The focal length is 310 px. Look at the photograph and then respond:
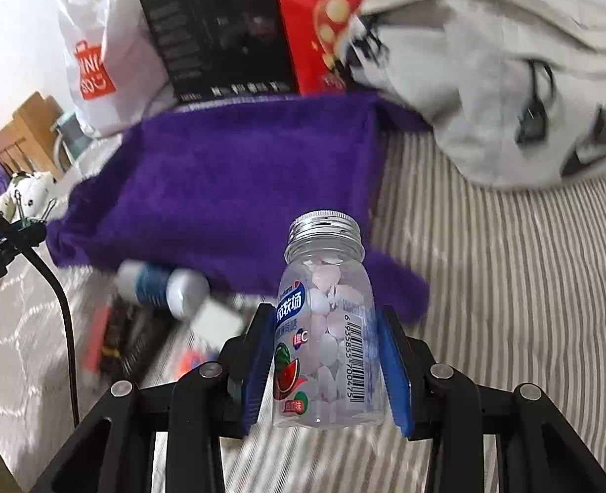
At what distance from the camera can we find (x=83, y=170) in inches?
16.30

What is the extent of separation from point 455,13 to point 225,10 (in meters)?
0.284

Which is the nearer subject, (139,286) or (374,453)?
(374,453)

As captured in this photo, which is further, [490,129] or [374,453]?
[490,129]

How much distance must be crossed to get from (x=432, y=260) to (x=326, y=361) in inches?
5.90

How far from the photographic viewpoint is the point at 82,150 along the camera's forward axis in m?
0.505

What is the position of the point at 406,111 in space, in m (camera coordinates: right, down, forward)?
(0.098, -0.131, 0.261)

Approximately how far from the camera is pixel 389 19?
7.48 inches

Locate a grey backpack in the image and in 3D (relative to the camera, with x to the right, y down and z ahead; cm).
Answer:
(518, 86), at (14.4, -10.8, 14.6)

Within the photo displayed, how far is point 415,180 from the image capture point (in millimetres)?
250

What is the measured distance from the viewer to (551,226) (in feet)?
0.631

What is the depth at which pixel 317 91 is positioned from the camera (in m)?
0.338

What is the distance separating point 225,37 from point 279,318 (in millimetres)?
379

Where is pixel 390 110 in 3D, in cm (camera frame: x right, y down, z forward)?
(8.2, -13.0, 26.2)

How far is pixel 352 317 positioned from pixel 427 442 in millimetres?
115

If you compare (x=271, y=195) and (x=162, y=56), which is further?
(x=162, y=56)

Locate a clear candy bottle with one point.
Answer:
(326, 324)

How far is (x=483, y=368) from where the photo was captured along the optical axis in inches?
6.03

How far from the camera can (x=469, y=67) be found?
0.158 m
